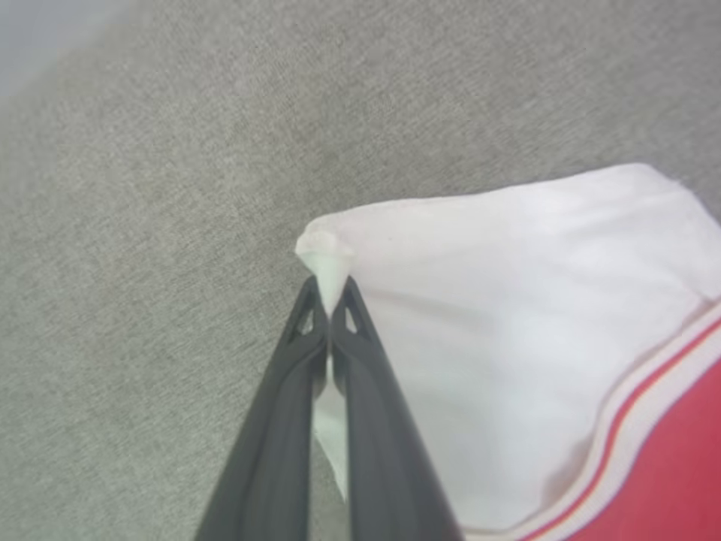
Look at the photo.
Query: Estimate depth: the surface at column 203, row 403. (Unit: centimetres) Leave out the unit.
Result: 13.4
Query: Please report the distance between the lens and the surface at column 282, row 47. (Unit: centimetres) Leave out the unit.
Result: 13.8
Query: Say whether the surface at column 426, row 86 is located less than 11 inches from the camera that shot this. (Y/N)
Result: Y.
